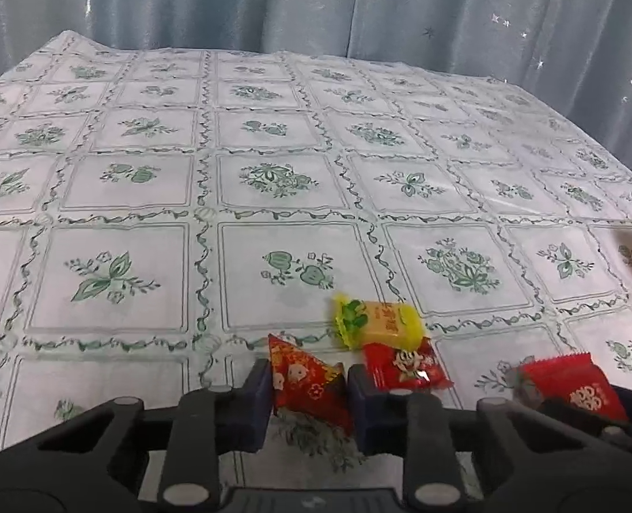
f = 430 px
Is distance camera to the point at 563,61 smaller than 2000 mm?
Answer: yes
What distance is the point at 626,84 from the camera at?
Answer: roughly 69.4 cm
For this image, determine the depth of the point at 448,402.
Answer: roughly 18.3 cm
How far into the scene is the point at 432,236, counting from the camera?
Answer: roughly 27.3 cm
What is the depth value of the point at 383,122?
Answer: roughly 40.6 cm
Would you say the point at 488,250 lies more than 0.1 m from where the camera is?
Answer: yes
